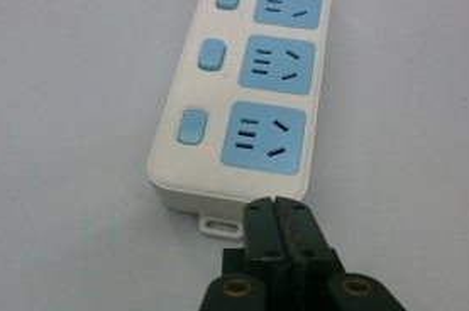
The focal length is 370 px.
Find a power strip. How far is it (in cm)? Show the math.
Location: (229, 158)
Opposite edges: (167, 105), (313, 123)
Apparent span = √((313 - 167)² + (123 - 105)²) = 147 px
True span ≈ 6.9 cm
Depth = focal length × true span / apparent span = 370 × 6.9 / 147 = 17.4 cm
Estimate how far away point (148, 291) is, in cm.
16.8
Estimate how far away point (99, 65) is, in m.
0.218
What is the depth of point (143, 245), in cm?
17.6
